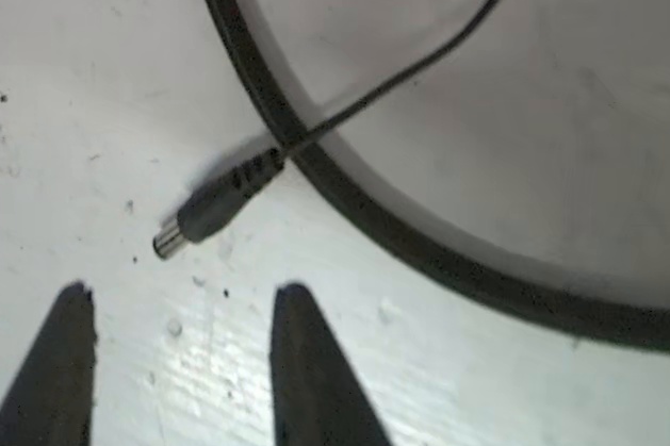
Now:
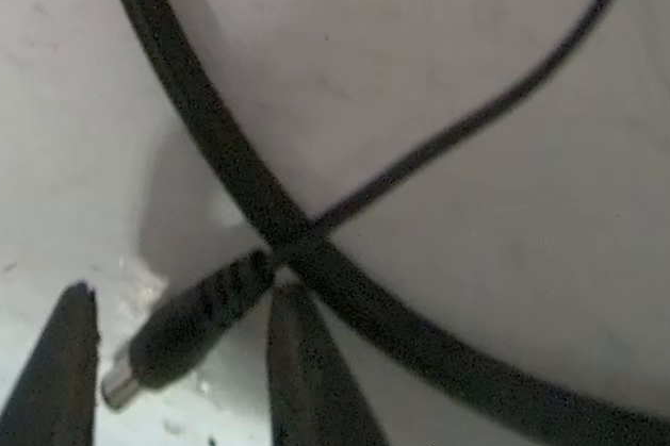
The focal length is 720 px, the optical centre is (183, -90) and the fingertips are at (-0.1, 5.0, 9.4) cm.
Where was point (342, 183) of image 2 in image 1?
[329, 107]
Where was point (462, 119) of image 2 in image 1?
[412, 64]
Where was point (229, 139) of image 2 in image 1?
[259, 73]
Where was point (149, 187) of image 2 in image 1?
[199, 103]
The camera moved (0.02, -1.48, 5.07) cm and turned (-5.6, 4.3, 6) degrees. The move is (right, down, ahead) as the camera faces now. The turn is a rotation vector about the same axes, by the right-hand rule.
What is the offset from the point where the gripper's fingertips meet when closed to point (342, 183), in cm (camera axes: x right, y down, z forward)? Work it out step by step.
In image 1: (329, 107)
Lens distortion: small
Corrected for the turn = (329, 107) rotated by (5.6, -4.3, -6) degrees = (287, 18)
Parallax in y = 18 − 183 = -165 px
Pixels from centre = 18 − (-90) = 108 px
Depth = (focal length × move down − pixels from centre × move ahead) / parallax = (720 × (-1.48) − 108 × 5.07) / (-165) = (-1065.6 − 547.56) / (-165) = -1613.16 / (-165) = 9.8 cm
Right of the camera ≈ 2.2 cm
Down from the camera ≈ 3.5 cm
From the fingertips = (right, down, depth) − fingertips = (2.2, 3.5, 9.8) − (-0.1, 5.0, 9.4) = (2.3, -1.5, 0.4) cm
Is that point where the fingertips would close? maybe
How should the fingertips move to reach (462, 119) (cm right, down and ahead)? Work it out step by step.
In image 1: (412, 64)
Lens distortion: small
Corrected for the turn = (412, 64) rotated by (5.6, -4.3, -6) degrees = (362, -32)
Parallax in y = -32 − 119 = -151 px
Pixels from centre = -32 − (-90) = 58 px
Depth = (focal length × move down − pixels from centre × move ahead) / parallax = (720 × (-1.48) − 58 × 5.07) / (-151) = (-1065.6 − 294.06) / (-151) = -1359.66 / (-151) = 9.0 cm
Right of the camera ≈ 3.5 cm
Down from the camera ≈ 2.4 cm
From the fingertips = (right, down, depth) − fingertips = (3.5, 2.4, 9.0) − (-0.1, 5.0, 9.4) = (3.6, -2.6, -0.4) cm
Is that point where the fingertips would close? no
